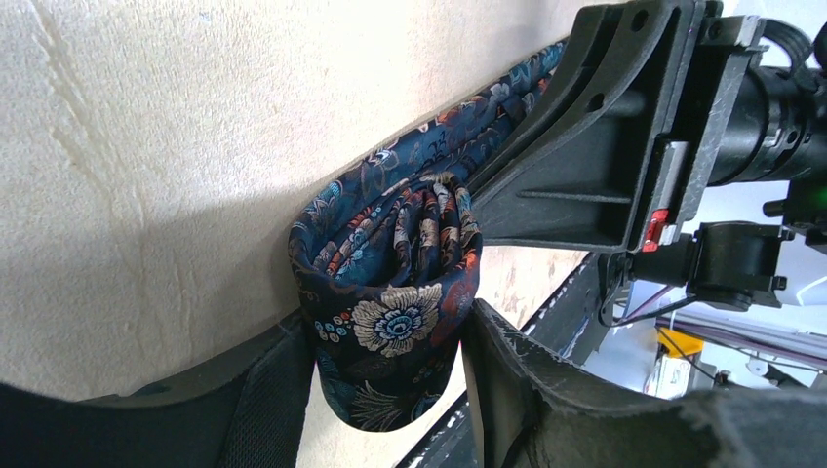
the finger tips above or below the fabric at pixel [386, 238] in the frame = below
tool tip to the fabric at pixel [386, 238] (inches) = 1
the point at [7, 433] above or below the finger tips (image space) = below
